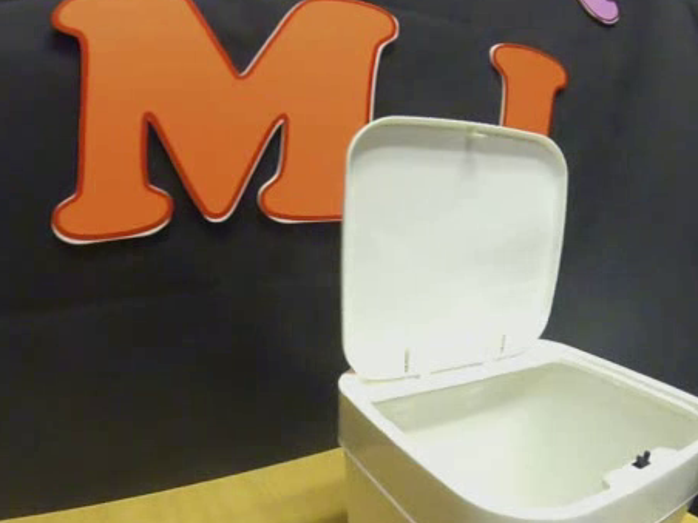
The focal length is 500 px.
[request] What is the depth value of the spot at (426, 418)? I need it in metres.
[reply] Around 0.341 m.
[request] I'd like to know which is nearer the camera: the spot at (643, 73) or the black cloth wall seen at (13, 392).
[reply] The black cloth wall seen at (13, 392) is closest.
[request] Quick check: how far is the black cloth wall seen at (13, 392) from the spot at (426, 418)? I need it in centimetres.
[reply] It's about 43.5 cm.
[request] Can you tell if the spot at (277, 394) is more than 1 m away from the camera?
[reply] No.
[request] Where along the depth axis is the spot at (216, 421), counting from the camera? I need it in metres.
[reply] Estimated at 0.567 m.
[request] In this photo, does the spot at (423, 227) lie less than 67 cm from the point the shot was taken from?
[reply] Yes.
